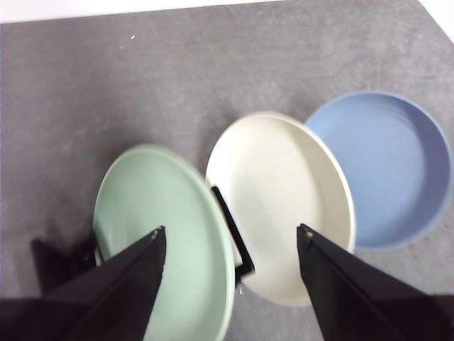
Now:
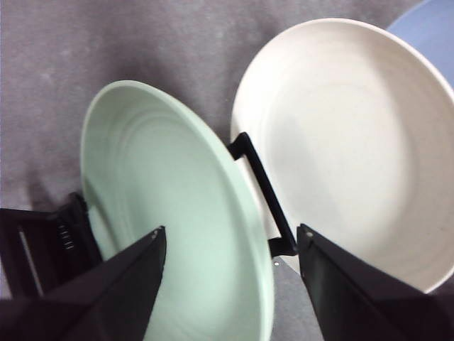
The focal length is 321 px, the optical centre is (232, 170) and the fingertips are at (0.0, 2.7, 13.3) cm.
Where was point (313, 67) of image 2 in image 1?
[259, 144]
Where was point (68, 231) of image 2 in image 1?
[78, 263]
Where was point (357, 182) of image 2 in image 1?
[292, 218]
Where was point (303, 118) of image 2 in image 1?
[255, 176]
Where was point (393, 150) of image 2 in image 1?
[311, 198]
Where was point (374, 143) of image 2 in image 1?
[300, 192]
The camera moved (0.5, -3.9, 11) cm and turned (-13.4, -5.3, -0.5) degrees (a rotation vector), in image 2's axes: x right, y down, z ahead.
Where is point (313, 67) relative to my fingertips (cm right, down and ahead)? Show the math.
In image 1: (259, 144)
Lens distortion: small
Without the rotation = (259, 144) rotated by (13.4, 5.3, 0.5) degrees = (292, 65)
Parallax in x = 292 − 313 = -21 px
Pixels from centre = 292 − 232 = 60 px
Depth = (focal length × move right − pixels from centre × move ahead) / parallax = (321 × 0.5 − 60 × 11) / (-21) = (160.5 − 660) / (-21) = -499.5 / (-21) = 23.8 cm
Right of the camera = (x − centre x) × depth / focal length = (313 − 232) × 23.8 / 321 = 6.0 cm
Down from the camera = (y − centre y) × depth / focal length = (67 − 170) × 23.8 / 321 = -7.6 cm
Offset = (right, down, depth) − fingertips = (6.0, -7.6, 23.8) − (0.0, 2.7, 13.3) = (6.0, -10.3, 10.5) cm
Between the fingers? no
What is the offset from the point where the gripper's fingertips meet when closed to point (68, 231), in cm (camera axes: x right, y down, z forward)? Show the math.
In image 1: (78, 263)
Lens distortion: small
Without the rotation = (78, 263) rotated by (13.4, 5.3, 0.5) degrees = (118, 182)
Parallax in x = 118 − 68 = 50 px
Pixels from centre = 118 − 232 = -114 px
Depth = (focal length × move right − pixels from centre × move ahead) / parallax = (321 × 0.5 − (-114) × 11) / 50 = (160.5 − (-1254)) / 50 = 1414.5 / 50 = 28.3 cm
Right of the camera = (x − centre x) × depth / focal length = (68 − 232) × 28.3 / 321 = -14.5 cm
Down from the camera = (y − centre y) × depth / focal length = (231 − 170) × 28.3 / 321 = 5.4 cm
Offset = (right, down, depth) − fingertips = (-14.5, 5.4, 28.3) − (0.0, 2.7, 13.3) = (-14.5, 2.7, 15.0) cm
Between the fingers? no
